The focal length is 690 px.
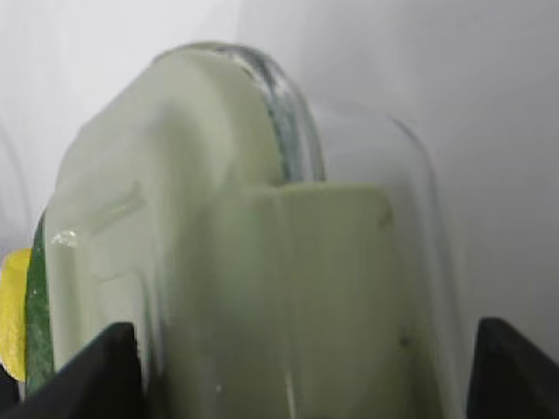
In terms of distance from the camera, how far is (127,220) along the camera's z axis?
12.5 centimetres

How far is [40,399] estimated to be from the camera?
0.092 metres

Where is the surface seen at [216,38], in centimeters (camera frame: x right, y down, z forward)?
(-2.0, -5.6, 22.9)

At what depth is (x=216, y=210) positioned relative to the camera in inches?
3.91

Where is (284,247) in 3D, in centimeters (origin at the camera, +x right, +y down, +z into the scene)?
(0.1, 0.5, 9.4)

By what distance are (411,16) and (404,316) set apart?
7.9cm

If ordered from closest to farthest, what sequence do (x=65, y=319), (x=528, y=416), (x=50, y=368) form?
1. (x=528, y=416)
2. (x=65, y=319)
3. (x=50, y=368)

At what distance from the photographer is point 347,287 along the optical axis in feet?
0.313

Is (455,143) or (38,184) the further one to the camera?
(38,184)

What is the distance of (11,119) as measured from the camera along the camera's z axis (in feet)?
1.536

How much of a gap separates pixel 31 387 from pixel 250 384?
0.211 metres

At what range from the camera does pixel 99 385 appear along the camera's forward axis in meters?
0.097

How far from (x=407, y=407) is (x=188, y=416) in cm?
3.2

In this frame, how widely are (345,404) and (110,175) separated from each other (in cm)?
6.5

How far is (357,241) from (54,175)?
325 mm

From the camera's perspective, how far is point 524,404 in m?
0.092

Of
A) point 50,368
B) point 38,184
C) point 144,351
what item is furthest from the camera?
point 38,184

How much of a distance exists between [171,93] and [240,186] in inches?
0.94

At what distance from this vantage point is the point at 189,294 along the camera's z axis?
102mm

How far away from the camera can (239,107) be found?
10.0cm

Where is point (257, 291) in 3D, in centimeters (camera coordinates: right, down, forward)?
(-0.3, 1.1, 9.5)

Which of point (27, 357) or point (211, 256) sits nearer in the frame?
point (211, 256)

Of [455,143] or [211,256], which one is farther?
[455,143]
